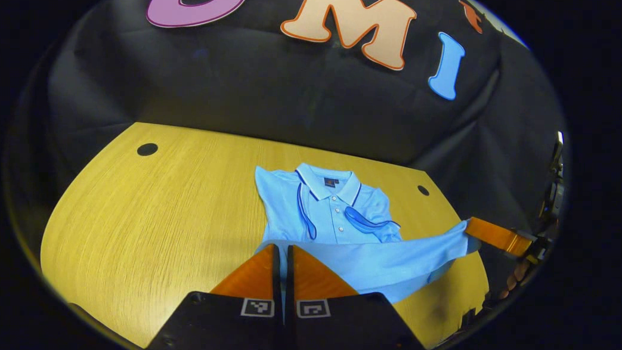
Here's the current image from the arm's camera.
Which one is less deep in the scene, the wooden table located at (144,221) or the light blue polo shirt located at (334,215)? the wooden table
What's the range from the camera to pixel (253,174)? roughly 37.5 cm
Find the difference in distance from the camera, pixel (395,194) versus pixel (166,210). roughly 24.4 cm
